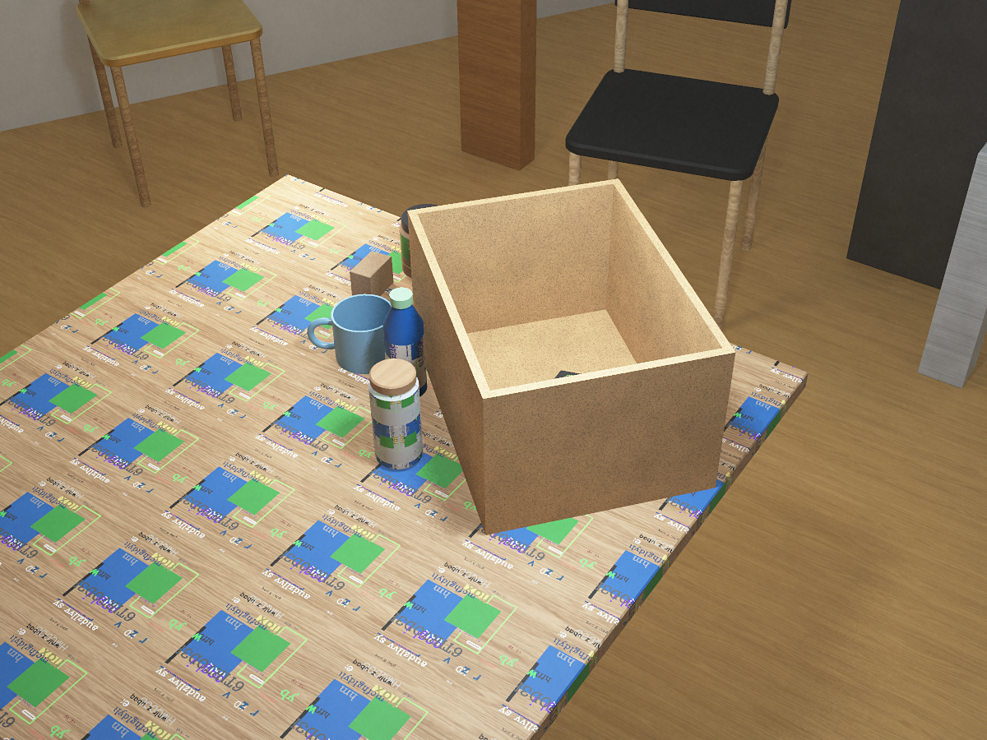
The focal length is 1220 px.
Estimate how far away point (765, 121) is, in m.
2.895
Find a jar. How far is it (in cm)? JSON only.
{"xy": [396, 413], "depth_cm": 150.6}
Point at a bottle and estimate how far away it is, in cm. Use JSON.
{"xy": [405, 334], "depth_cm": 160.8}
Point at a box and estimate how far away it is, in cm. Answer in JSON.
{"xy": [372, 275], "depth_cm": 182.3}
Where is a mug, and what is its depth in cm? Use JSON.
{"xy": [355, 344], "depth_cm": 168.9}
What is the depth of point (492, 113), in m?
3.559
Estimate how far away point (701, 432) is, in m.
1.472
